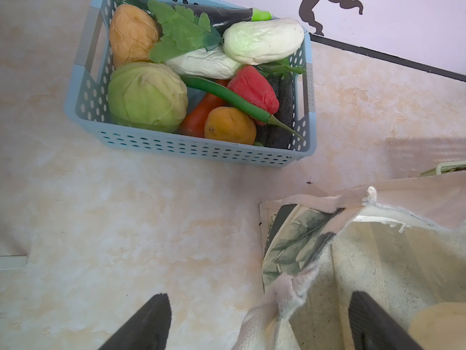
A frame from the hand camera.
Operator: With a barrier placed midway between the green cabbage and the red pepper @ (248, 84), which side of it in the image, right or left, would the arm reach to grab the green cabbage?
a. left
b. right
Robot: a. left
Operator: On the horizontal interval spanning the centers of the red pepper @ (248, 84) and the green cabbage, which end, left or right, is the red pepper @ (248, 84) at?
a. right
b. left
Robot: a. right
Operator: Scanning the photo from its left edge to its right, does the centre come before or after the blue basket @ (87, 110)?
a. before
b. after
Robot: b. after
